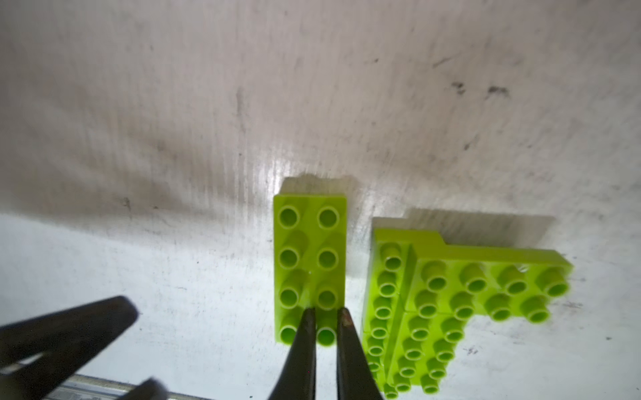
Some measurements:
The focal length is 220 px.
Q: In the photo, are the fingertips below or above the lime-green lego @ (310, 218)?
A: below
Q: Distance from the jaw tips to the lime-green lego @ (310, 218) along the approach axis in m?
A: 0.017 metres
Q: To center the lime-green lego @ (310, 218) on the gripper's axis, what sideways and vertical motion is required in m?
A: left 0.007 metres, then up 0.038 metres
